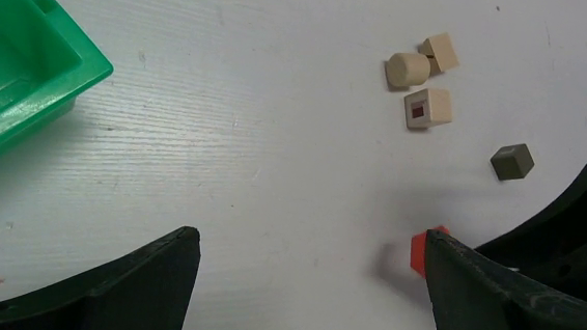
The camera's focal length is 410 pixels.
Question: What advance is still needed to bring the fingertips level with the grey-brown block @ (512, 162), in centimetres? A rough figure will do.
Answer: 22 cm

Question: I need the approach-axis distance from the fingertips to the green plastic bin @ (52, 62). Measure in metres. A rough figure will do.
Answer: 0.09 m

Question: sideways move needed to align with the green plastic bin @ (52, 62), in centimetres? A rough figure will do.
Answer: 13 cm left

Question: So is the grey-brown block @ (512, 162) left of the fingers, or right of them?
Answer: right

